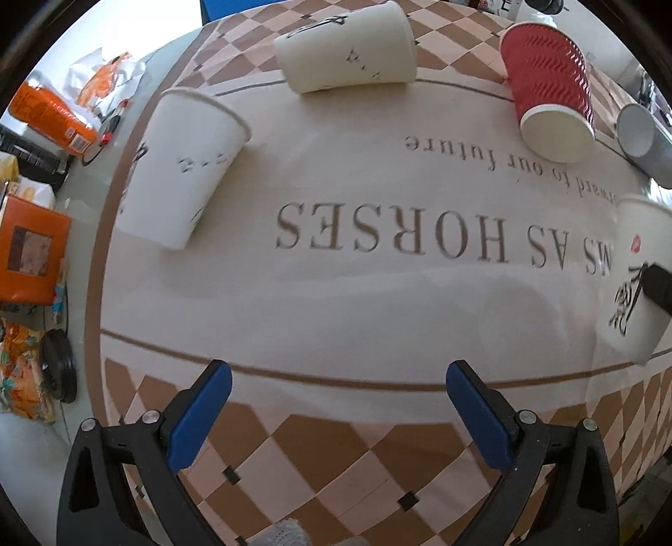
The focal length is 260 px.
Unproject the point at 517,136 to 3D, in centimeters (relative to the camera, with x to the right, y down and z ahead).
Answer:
(14.6, -11.3, 15.0)

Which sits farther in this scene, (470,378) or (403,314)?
(403,314)

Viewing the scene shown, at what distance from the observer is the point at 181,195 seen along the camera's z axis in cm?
12.4

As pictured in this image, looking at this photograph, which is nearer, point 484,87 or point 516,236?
point 516,236

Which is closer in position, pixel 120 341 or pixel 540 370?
pixel 540 370

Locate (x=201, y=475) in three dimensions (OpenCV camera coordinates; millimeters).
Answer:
(-103, 151, 131)

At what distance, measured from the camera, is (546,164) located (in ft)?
0.471

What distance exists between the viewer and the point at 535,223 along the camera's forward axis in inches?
5.42

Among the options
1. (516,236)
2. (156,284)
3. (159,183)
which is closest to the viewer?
(159,183)

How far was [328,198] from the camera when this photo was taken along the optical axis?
0.156 meters

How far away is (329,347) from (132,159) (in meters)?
0.270

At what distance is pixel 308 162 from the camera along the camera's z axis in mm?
162

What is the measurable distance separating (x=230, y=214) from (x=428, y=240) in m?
0.127

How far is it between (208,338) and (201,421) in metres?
0.080

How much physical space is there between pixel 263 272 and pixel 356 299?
57mm

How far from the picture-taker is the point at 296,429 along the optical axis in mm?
133

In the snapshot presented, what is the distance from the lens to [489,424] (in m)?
0.065

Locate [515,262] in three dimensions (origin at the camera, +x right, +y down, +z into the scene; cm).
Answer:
(11.2, -0.8, 13.6)

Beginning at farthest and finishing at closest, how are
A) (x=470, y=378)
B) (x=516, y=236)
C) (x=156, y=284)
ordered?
(x=156, y=284) → (x=516, y=236) → (x=470, y=378)

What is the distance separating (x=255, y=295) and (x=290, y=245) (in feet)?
0.119

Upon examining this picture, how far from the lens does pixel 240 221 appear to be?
0.160 meters

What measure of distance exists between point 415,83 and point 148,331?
288 millimetres

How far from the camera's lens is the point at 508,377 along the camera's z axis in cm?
12.4
